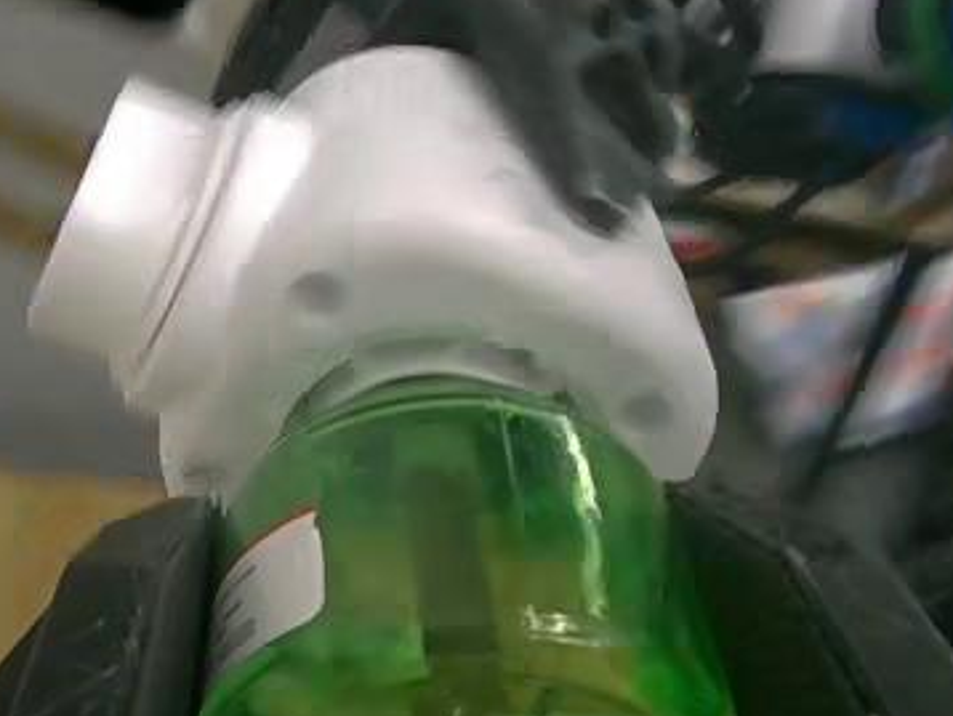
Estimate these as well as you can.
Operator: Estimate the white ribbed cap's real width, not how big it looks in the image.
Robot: I'd say 0.4 inches.
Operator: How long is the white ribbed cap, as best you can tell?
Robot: Roughly 1.1 inches at its longest.
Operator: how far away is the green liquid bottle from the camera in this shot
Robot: 2.8 inches.
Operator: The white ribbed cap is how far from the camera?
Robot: About 3.9 inches.
